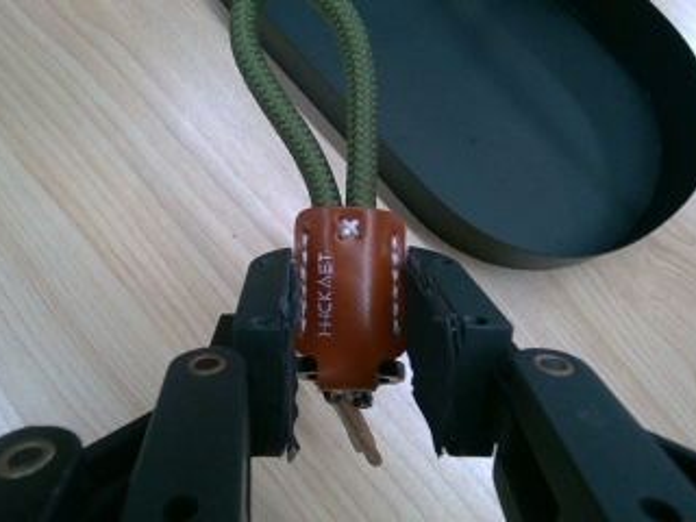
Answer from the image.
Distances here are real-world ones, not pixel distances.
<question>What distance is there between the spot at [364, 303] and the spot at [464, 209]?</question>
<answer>0.154 m</answer>
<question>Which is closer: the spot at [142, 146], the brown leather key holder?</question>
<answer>The brown leather key holder</answer>
